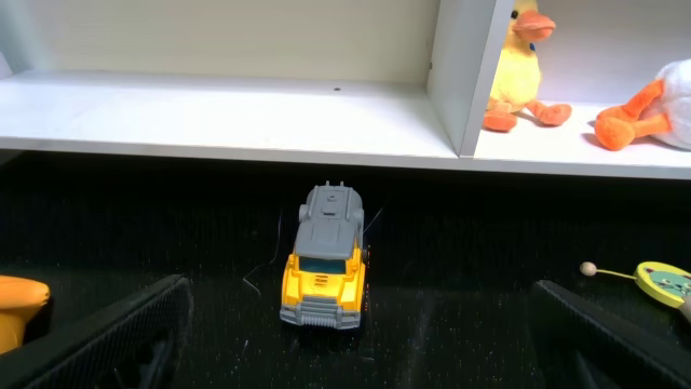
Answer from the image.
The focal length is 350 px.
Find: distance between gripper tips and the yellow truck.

approx. 14.8cm

